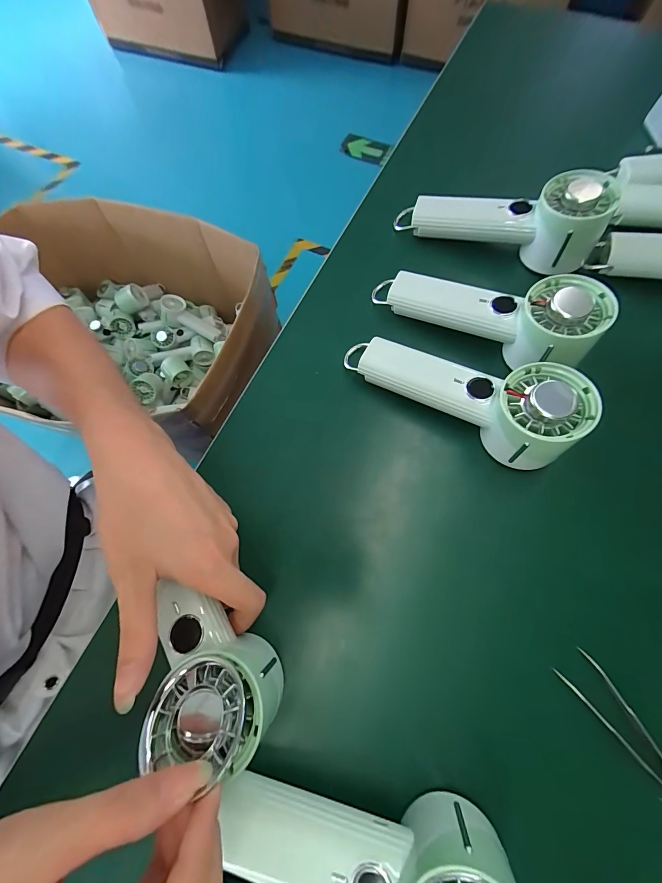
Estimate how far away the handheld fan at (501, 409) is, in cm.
28.0
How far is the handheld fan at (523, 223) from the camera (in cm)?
33.2
